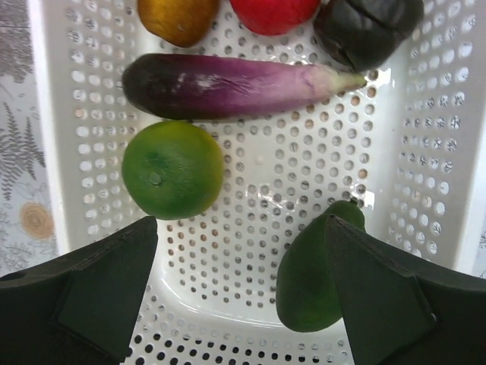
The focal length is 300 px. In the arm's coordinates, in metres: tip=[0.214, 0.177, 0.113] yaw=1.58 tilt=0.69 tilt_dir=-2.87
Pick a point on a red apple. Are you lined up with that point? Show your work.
Red apple: at (266, 17)
Where the gripper would land if lowered vertically: (267, 184)
Gap right in the picture ~ 0.003 m
Gap up in the picture ~ 0.111 m
Picture right, in the arm's axes = (cos(yaw), sin(yaw)) = (cos(1.58), sin(1.58)) = (-0.009, 1.000)
Picture up, in the arm's axes = (-sin(yaw), cos(yaw)) = (-1.000, -0.009)
Move = gap right * picture right + gap up * picture up = 0.003 * (-0.009, 1.000) + 0.111 * (-1.000, -0.009) = (-0.111, 0.002) m
Goal = tip + move = (0.214, 0.177) + (-0.111, 0.002) = (0.103, 0.179) m
Distance to move = sqrt((-0.111)**2 + 0.002**2) = 0.111 m
Lined up (within 0.02 m)? 0.111 >= 0.02, so no
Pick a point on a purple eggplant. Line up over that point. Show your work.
Purple eggplant: at (171, 87)
Where the gripper would land if lowered vertically: (267, 184)
Gap right in the picture ~ -0.060 m
Gap up in the picture ~ 0.073 m
Picture right, in the arm's axes = (cos(yaw), sin(yaw)) = (cos(1.58), sin(1.58)) = (-0.009, 1.000)
Picture up, in the arm's axes = (-sin(yaw), cos(yaw)) = (-1.000, -0.009)
Move = gap right * picture right + gap up * picture up = -0.060 * (-0.009, 1.000) + 0.073 * (-1.000, -0.009) = (-0.072, -0.061) m
Goal = tip + move = (0.214, 0.177) + (-0.072, -0.061) = (0.142, 0.116) m
Distance to move = sqrt((-0.072)**2 + (-0.061)**2) = 0.094 m
Lined up to begin with (within 0.02 m)? 0.094 >= 0.02, so no
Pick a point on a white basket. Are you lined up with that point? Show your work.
White basket: at (399, 144)
Where the gripper would land if lowered vertically: (267, 184)
Gap right in the picture ~ 0.093 m
Gap up in the picture ~ 0.035 m
Picture right, in the arm's axes = (cos(yaw), sin(yaw)) = (cos(1.58), sin(1.58)) = (-0.009, 1.000)
Picture up, in the arm's axes = (-sin(yaw), cos(yaw)) = (-1.000, -0.009)
Move = gap right * picture right + gap up * picture up = 0.093 * (-0.009, 1.000) + 0.035 * (-1.000, -0.009) = (-0.036, 0.093) m
Goal = tip + move = (0.214, 0.177) + (-0.036, 0.093) = (0.178, 0.270) m
Distance to move = sqrt((-0.036)**2 + 0.093**2) = 0.100 m
Lined up (within 0.02 m)? 0.100 >= 0.02, so no
